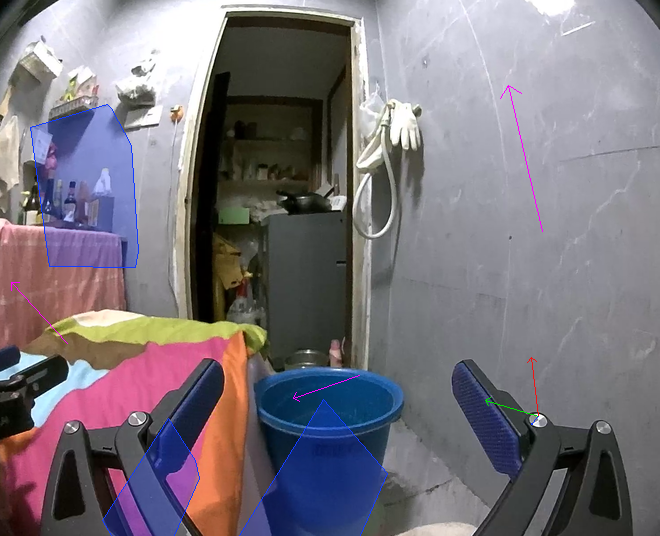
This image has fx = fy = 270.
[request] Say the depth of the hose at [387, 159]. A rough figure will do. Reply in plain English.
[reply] The hose at [387, 159] sits about 36 inches away.
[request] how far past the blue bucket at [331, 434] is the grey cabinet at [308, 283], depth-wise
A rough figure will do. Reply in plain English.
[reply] Roughly 43 inches farther from the camera.
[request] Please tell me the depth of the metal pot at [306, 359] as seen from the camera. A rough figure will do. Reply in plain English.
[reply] I'd say 53 inches.
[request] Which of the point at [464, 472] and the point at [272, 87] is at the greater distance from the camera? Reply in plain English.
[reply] That's the point at [272, 87].
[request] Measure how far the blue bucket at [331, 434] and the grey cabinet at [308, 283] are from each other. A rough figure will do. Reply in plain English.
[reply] Straight line: 43 inches.
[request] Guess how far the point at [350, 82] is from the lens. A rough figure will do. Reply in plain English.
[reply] Roughly 43 inches from the viewpoint.
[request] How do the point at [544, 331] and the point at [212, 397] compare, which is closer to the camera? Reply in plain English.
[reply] The nearer one is the point at [212, 397].
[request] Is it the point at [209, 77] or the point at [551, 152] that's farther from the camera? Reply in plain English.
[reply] The point at [209, 77] is more distant.
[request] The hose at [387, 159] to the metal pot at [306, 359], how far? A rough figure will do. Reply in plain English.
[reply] About 40 inches.
